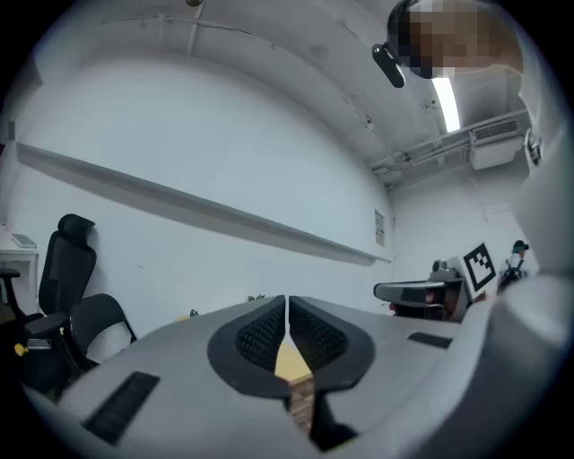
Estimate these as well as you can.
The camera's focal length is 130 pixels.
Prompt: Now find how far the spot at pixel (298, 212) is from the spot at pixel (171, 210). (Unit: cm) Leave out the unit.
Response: 95.6

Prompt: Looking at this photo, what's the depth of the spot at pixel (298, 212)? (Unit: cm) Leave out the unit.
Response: 112.8

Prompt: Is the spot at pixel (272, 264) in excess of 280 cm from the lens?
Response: no

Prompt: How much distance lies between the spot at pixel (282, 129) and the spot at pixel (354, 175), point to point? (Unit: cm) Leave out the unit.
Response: 128.9

